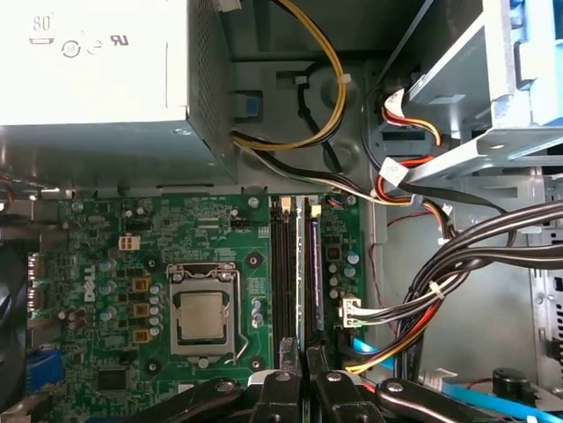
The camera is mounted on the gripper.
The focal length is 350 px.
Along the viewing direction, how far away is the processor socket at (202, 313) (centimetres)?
25.0 centimetres.

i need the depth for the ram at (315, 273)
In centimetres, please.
24.6 centimetres.

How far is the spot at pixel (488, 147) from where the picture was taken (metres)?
0.138 metres.

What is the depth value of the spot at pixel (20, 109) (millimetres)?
121 millimetres.

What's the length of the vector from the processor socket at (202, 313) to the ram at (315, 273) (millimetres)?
86 millimetres.

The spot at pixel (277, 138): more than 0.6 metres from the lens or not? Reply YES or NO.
NO.

